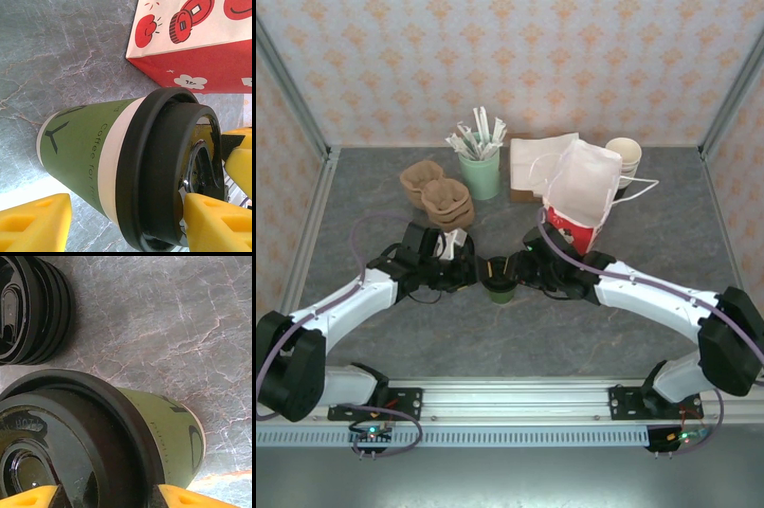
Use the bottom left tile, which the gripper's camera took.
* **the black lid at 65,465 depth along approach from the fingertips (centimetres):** 1.6
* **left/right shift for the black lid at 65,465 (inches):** left 0.6
